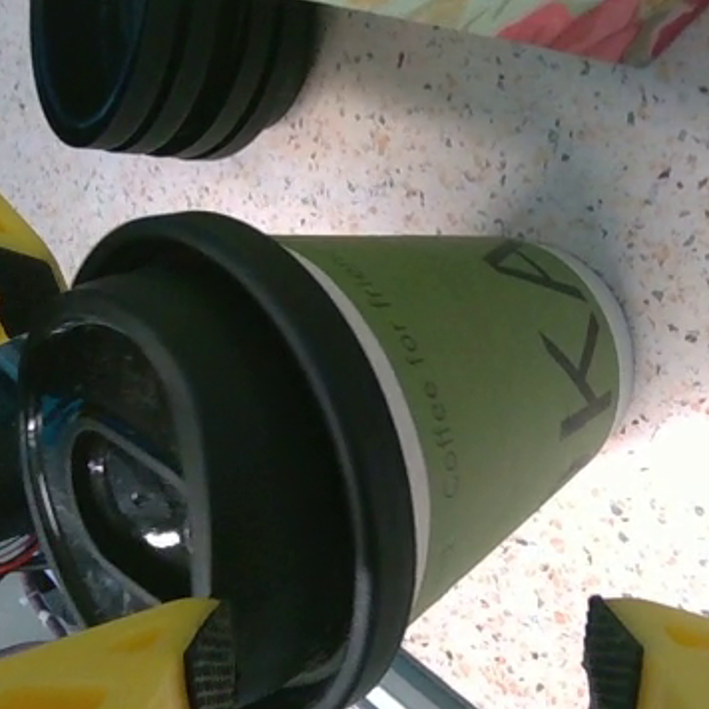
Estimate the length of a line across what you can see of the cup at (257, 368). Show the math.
Real span ≈ 8.0 cm
Opposite edges: (114, 232), (468, 570)
Span in the image = √((468 − 114)² + (570 − 232)²) = 489 px
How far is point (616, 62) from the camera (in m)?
0.169
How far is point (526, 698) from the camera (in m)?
0.236
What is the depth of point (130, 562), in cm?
12.8
